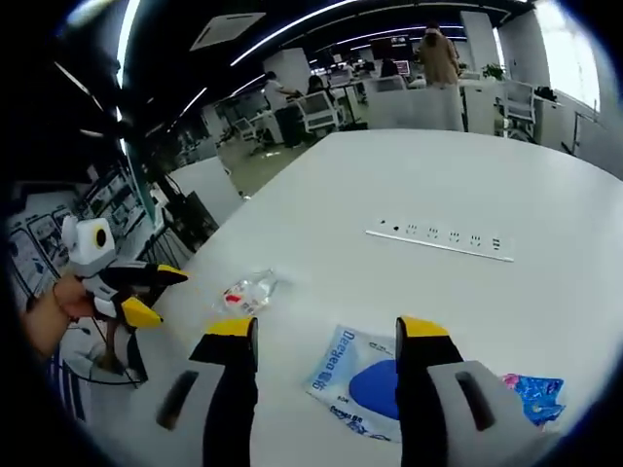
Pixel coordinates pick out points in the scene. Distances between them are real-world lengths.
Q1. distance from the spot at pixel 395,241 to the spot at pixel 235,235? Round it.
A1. 42 cm

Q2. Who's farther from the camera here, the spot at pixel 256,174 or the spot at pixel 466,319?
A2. the spot at pixel 256,174

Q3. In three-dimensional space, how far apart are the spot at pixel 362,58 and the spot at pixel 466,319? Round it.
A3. 461 cm

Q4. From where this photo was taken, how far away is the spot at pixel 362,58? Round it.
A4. 308 cm

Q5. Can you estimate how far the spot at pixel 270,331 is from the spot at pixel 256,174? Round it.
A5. 324 cm

